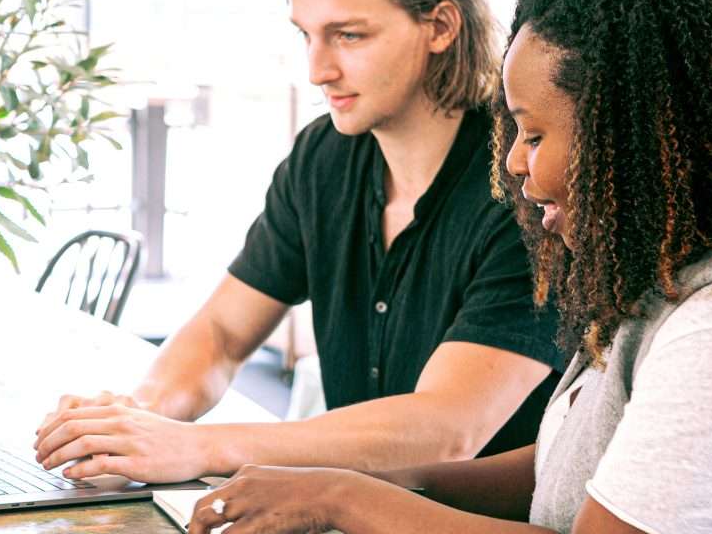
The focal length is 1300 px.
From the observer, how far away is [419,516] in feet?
3.35

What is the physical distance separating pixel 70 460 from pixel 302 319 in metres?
3.43

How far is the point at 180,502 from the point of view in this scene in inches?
47.0

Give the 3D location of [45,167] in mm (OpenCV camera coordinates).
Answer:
(-524, -168, 2165)

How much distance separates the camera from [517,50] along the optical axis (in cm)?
109

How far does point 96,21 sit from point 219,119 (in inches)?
27.1

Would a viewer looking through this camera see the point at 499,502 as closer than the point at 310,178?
Yes

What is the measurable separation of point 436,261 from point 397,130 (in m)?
0.20

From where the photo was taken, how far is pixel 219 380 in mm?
1763

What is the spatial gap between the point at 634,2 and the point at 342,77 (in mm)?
779

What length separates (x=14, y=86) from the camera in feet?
5.58

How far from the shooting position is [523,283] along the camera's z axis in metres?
1.57

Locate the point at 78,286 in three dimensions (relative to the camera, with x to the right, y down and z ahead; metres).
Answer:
(-1.00, 0.07, 4.61)

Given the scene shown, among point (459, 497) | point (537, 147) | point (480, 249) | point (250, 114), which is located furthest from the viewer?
point (250, 114)

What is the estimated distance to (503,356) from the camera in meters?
1.54

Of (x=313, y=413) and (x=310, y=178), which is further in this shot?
(x=313, y=413)

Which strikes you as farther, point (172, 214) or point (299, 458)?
point (172, 214)

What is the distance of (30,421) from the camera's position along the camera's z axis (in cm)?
154

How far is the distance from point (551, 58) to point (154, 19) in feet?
15.4

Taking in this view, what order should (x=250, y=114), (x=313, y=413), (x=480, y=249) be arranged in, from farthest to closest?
(x=250, y=114), (x=313, y=413), (x=480, y=249)

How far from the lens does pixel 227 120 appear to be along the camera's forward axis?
5.54 meters

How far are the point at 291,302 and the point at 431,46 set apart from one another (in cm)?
44

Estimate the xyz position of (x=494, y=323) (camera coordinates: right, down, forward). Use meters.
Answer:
(0.16, 0.07, 1.55)
